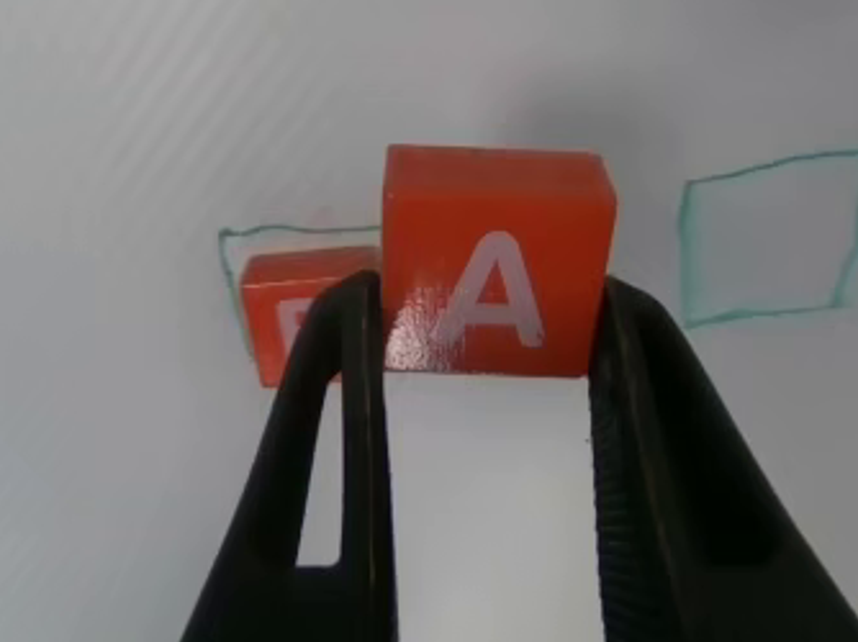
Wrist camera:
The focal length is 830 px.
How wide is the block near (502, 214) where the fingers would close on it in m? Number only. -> 0.030
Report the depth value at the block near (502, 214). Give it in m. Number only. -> 0.109
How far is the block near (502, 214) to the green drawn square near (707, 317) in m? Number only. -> 0.117
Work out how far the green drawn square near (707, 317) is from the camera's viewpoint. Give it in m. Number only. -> 0.207
